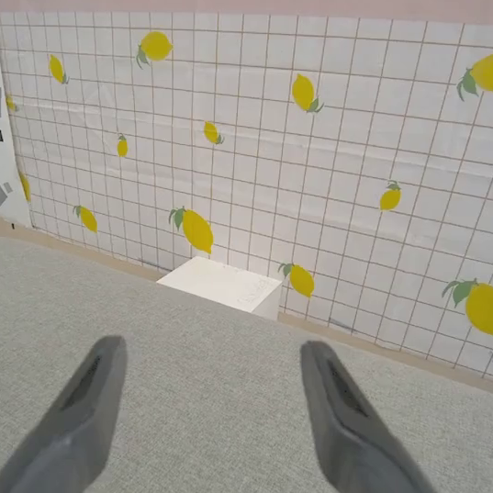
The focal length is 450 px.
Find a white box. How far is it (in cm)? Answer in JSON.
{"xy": [227, 285], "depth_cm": 94.5}
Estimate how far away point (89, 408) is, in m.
0.09
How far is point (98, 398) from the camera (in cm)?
9.0
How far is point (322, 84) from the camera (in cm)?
75.5
